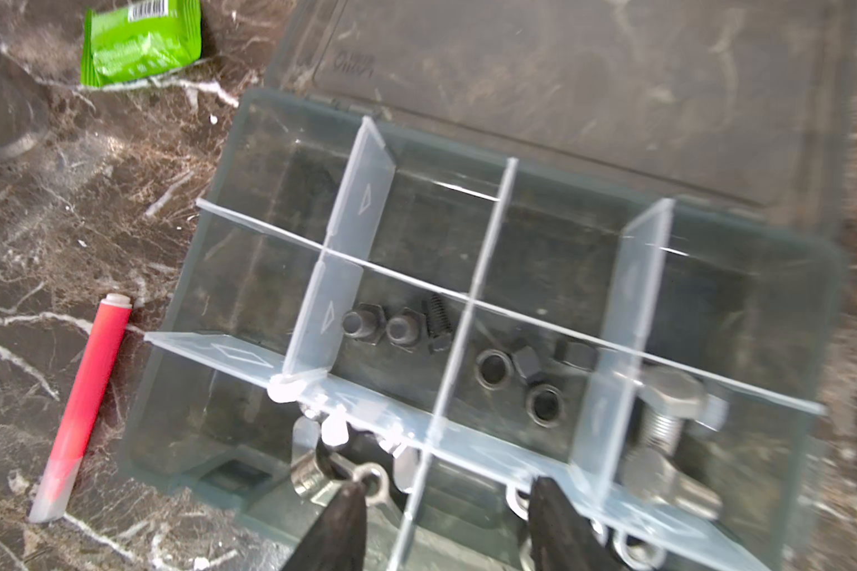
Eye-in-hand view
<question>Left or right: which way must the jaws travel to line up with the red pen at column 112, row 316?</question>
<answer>Left.</answer>
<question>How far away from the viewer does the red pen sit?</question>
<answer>About 23.7 cm.</answer>
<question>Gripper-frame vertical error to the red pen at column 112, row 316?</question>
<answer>Down 3.5 cm.</answer>
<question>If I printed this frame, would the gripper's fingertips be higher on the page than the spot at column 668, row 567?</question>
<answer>Yes.</answer>
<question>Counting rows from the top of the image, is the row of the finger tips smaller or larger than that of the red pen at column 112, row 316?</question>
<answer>Larger.</answer>
